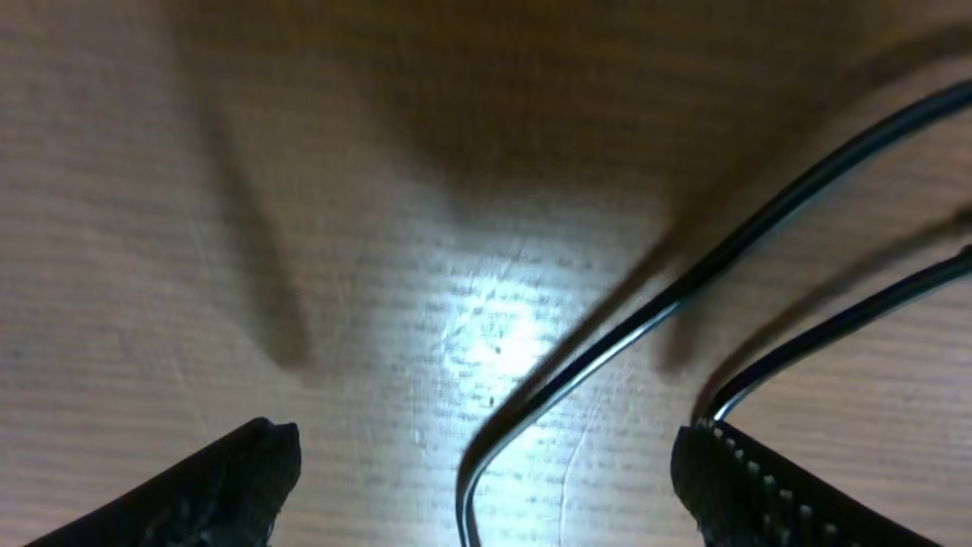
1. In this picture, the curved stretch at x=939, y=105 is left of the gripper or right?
Right.
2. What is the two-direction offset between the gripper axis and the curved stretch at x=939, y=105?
2.9 in to the right, 2.4 in up.
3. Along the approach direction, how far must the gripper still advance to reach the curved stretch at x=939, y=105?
0.5 in.
